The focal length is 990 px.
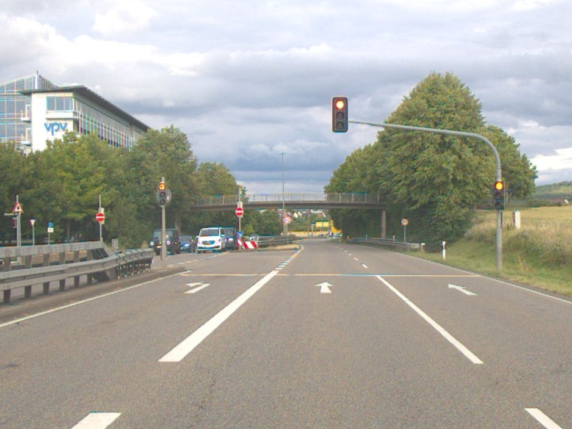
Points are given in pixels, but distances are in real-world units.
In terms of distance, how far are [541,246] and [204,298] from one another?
2622 cm

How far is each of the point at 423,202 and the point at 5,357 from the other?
217ft

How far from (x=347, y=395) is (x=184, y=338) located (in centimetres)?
527

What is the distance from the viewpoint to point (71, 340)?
1367 cm

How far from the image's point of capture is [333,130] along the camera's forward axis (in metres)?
38.9

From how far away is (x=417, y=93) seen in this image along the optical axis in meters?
78.8

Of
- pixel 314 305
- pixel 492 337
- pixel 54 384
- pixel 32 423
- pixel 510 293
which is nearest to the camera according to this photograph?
pixel 32 423

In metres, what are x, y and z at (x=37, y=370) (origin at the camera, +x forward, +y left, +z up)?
(10.86, 2.69, -1.62)

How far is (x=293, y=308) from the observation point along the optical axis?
19.2m

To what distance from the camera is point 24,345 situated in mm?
13075

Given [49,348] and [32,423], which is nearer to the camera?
[32,423]

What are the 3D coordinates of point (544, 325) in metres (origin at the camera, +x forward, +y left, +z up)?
(16.06, -4.28, -1.75)

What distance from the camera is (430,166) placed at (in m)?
74.9

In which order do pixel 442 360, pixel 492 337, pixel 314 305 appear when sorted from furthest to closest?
pixel 314 305 → pixel 492 337 → pixel 442 360

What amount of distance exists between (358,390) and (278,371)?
150cm

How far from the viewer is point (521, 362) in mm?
11526

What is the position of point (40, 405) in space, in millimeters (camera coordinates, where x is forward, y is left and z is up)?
(8743, 2143, -1592)

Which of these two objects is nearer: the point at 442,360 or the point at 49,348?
the point at 442,360

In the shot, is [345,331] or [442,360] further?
[345,331]

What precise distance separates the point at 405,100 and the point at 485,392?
2807 inches

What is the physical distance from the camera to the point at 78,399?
9.02 m

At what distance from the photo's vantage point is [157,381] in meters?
10.0

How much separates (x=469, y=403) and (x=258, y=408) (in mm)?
1881
